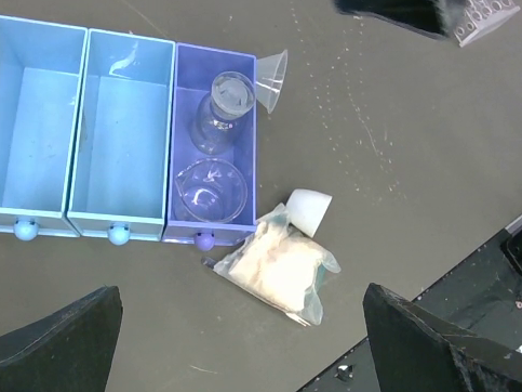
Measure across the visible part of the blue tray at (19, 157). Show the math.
Real size ≈ 17.7 cm
Edge pixels: (15, 232), (47, 23)
Size in the image = √((47 - 15)² + (232 - 23)²) = 211 px
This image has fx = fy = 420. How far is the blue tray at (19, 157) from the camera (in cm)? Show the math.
Distance = focal length × real size / size in the image = 420 × 17.7 / 211 = 35.2 cm
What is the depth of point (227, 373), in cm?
40.1
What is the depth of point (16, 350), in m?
0.09
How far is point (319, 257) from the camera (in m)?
0.41
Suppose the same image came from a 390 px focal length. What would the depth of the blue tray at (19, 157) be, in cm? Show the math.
Distance = focal length × real size / size in the image = 390 × 17.7 / 211 = 32.7 cm
